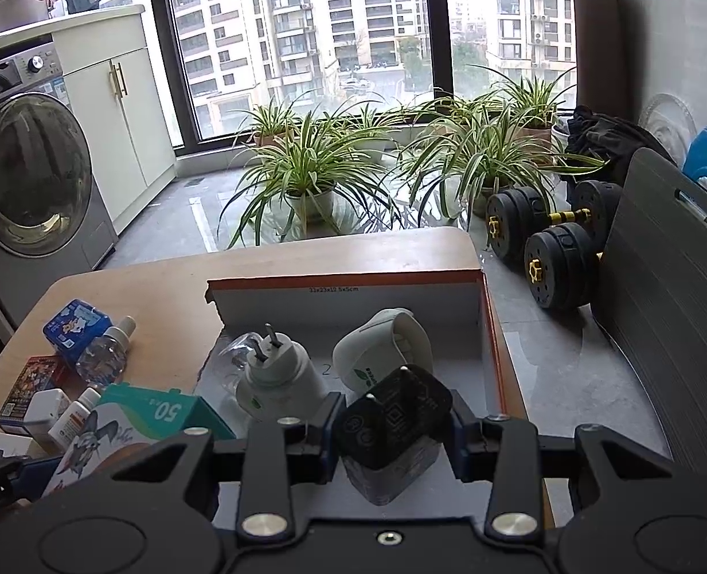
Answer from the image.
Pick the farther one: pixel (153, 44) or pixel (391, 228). Pixel (153, 44)
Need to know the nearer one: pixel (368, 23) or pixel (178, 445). Pixel (178, 445)
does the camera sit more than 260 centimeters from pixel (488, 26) No
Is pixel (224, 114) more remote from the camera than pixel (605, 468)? Yes
